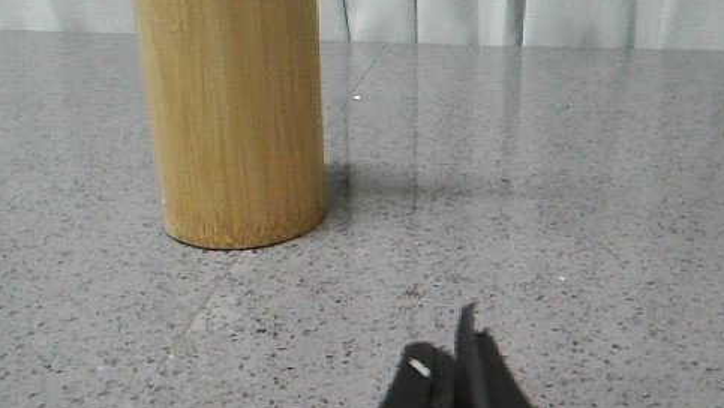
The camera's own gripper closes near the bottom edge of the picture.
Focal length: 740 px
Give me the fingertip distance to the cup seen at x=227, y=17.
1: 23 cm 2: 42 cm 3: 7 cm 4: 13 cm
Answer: 1: 23 cm
